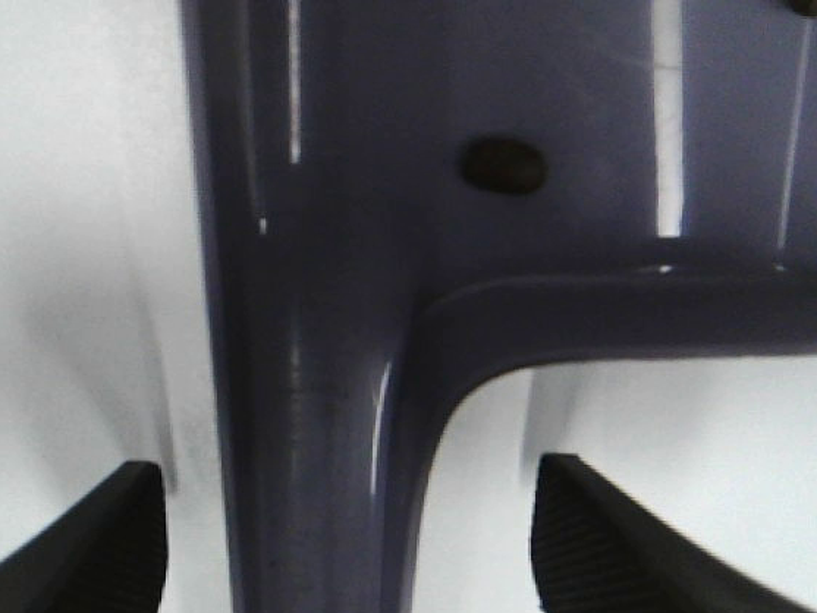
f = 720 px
the dustpan handle near [321, 484] distance to camera:
5.3 inches
